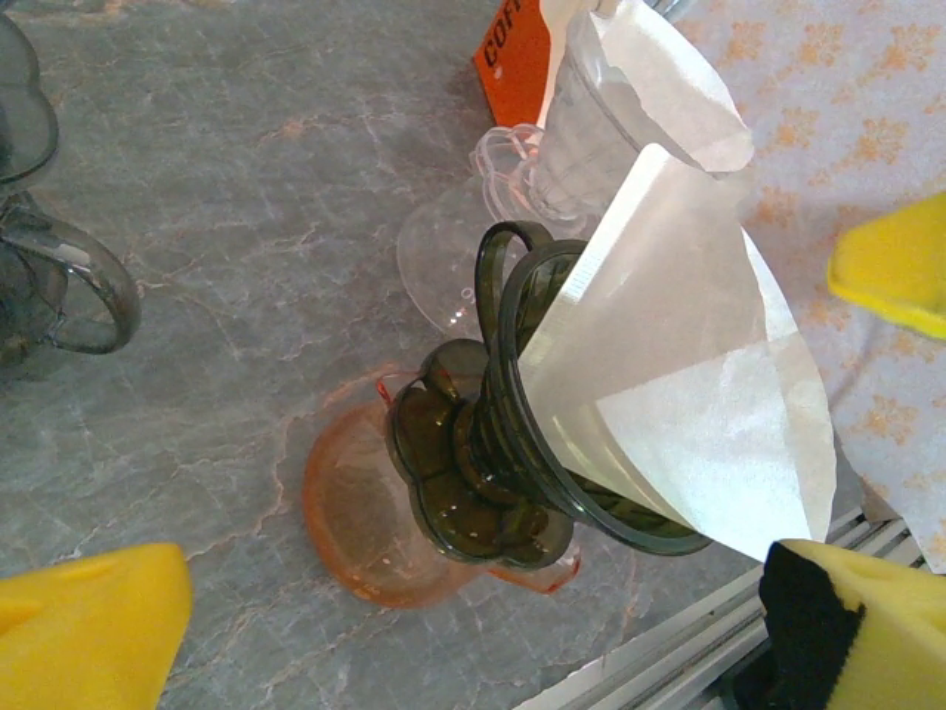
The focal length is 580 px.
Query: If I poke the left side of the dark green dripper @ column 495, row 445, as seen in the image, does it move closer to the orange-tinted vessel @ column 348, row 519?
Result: No
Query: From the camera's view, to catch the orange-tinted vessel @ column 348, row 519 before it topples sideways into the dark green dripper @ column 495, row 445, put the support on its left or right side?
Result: Right
